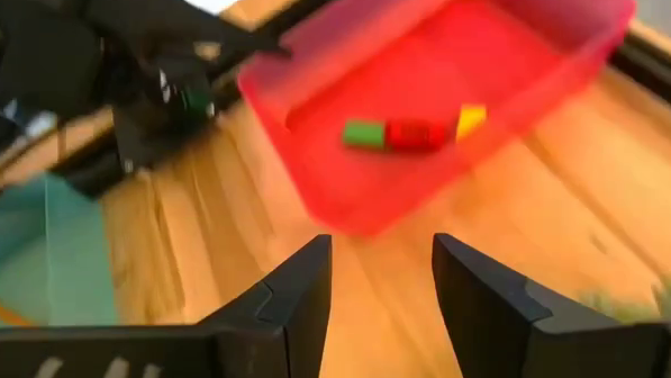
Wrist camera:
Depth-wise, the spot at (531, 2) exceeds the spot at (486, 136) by 5 cm.
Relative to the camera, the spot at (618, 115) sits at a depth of 26 cm.
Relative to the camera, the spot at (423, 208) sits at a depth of 29 cm.
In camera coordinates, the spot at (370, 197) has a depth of 31 cm.
